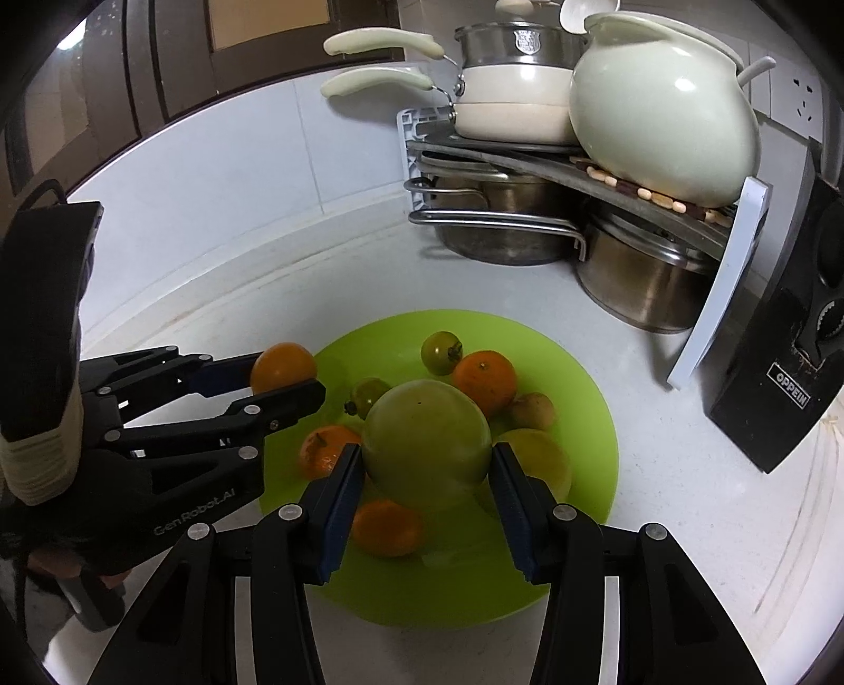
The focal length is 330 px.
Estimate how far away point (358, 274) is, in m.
0.357
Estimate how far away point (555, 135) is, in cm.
22.8
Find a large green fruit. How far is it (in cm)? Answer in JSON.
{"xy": [426, 443], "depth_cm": 10.0}
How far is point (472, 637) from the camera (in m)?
0.117
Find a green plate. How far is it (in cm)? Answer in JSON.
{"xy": [461, 581], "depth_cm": 13.0}
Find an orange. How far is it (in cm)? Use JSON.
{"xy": [285, 364], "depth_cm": 15.3}
